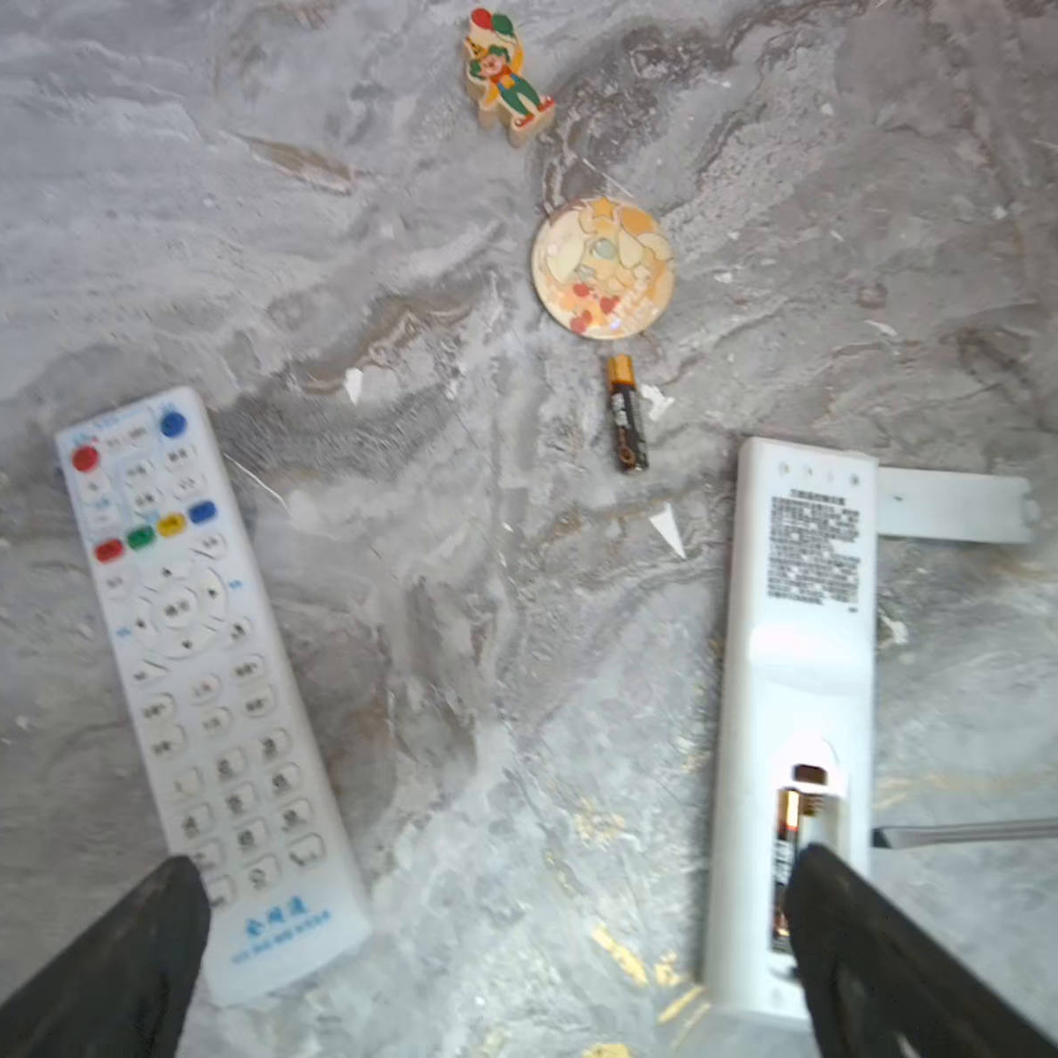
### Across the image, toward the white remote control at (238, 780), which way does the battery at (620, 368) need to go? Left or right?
left

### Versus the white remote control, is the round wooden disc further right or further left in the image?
right

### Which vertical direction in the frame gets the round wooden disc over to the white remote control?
down

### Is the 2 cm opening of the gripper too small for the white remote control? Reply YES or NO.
YES

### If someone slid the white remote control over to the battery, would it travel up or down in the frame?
up

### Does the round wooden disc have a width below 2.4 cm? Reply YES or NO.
NO

